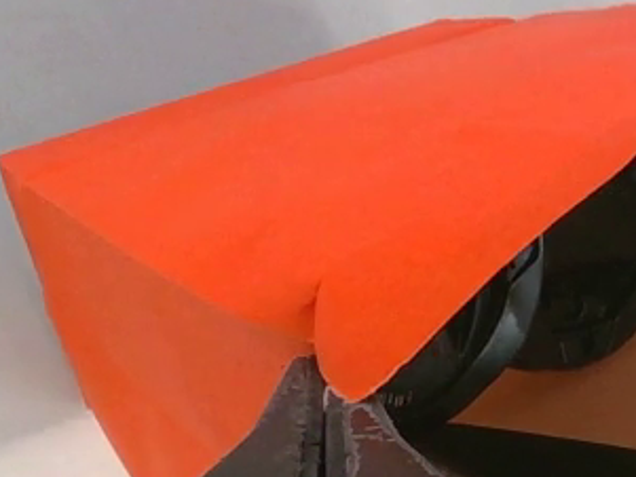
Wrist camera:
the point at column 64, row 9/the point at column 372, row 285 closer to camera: the point at column 372, row 285
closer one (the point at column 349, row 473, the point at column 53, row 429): the point at column 349, row 473
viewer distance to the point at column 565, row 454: 21.7cm
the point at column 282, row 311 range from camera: 15.5cm
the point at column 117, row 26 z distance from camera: 44.1cm
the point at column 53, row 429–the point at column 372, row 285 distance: 25.1cm
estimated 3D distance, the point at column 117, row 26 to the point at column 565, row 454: 31.3cm
